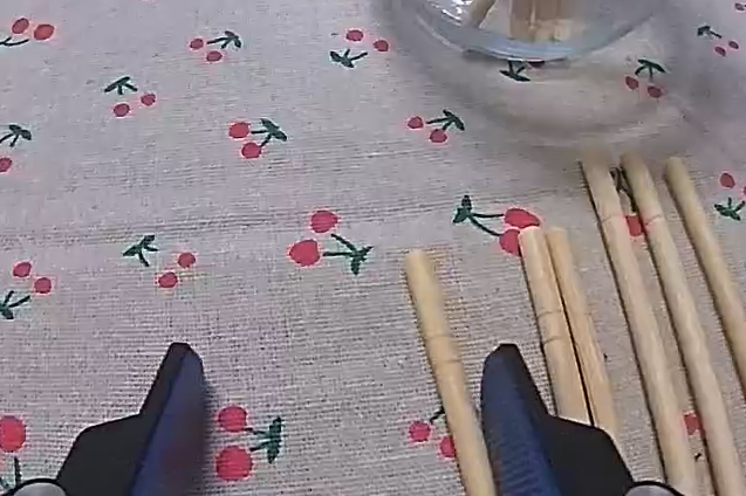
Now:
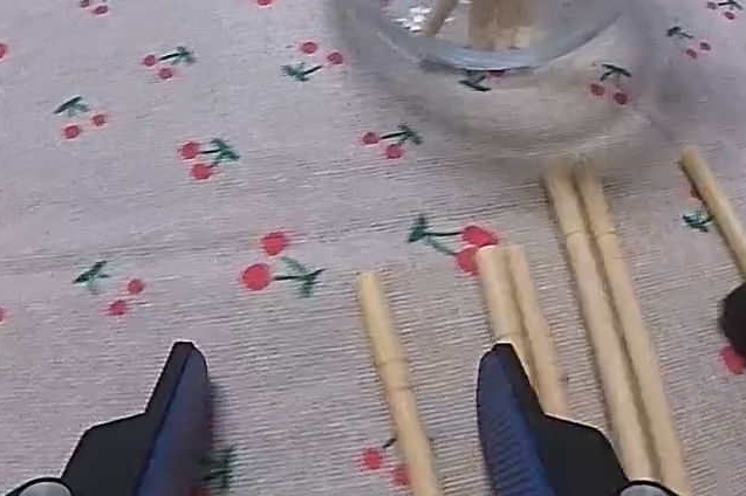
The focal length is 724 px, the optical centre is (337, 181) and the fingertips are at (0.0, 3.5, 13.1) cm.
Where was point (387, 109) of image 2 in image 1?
[431, 95]
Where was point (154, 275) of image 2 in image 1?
[204, 249]
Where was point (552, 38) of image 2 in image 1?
[590, 31]
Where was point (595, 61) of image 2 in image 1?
[630, 56]
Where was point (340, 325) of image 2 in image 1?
[388, 301]
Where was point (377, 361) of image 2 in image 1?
[425, 336]
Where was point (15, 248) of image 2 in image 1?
[64, 221]
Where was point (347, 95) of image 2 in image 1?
[393, 81]
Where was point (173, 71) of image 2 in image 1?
[222, 54]
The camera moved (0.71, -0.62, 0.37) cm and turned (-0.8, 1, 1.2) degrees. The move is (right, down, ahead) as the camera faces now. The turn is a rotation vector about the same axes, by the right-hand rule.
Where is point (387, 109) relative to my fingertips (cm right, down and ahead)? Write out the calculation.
In image 1: (431, 95)
Lens distortion: small
Without the rotation = (431, 95) rotated by (0.8, -1, -1.2) degrees = (416, 83)
Disparity in x = 416 - 387 = 29 px
Pixels from centre = 416 - 337 = 79 px
Depth = (focal length * move right - pixels from centre * move ahead) / disparity = (724 * 0.71 - 79 * 0.37) / 29 = (514.04 - 29.23) / 29 = 484.81 / 29 = 16.7 cm
Right of the camera = (x - centre x) * depth / focal length = (387 - 337) * 16.7 / 724 = 1.2 cm
Down from the camera = (y - centre y) * depth / focal length = (109 - 181) * 16.7 / 724 = -1.7 cm
From the fingertips = (right, down, depth) - fingertips = (1.2, -1.7, 16.7) - (0.0, 3.5, 13.1) = (1.2, -5.2, 3.6) cm
Would the fingertips close on that exact spot? no
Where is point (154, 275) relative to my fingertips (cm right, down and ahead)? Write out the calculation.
In image 1: (204, 249)
Lens distortion: too large to triangulate
Depth by eye ≈ 13.9 cm
Right of the camera = (x - centre x) * depth / focal length = (154 - 337) * 13.9 / 724 = -3.5 cm
Down from the camera = (y - centre y) * depth / focal length = (275 - 181) * 13.9 / 724 = 1.8 cm
From the fingertips = (right, down, depth) - fingertips = (-3.5, 1.8, 13.9) - (0.0, 3.5, 13.1) = (-3.5, -1.7, 0.8) cm
Would the fingertips close on that exact spot? maybe
